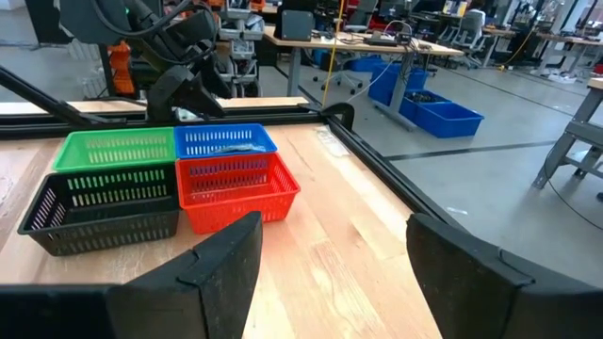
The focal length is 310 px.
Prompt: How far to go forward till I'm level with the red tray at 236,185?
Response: 345 mm forward.

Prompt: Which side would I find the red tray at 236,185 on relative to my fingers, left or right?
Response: Left, that's it.

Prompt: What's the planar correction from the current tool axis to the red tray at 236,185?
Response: The gripper should go 117 mm left and 131 mm down.

